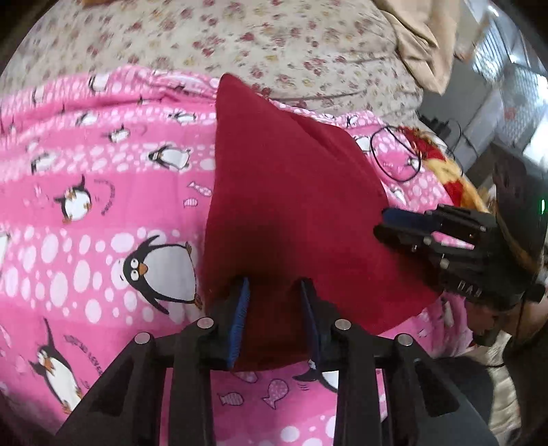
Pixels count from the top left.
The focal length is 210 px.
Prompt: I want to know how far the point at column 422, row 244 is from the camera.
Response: 5.4 inches

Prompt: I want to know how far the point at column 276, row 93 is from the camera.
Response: 14.3 inches

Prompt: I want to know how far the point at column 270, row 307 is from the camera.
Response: 4.5 inches

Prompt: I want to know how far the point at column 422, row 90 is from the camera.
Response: 19.9 inches

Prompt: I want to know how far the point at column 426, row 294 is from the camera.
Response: 5.6 inches

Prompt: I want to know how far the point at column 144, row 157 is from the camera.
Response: 7.2 inches

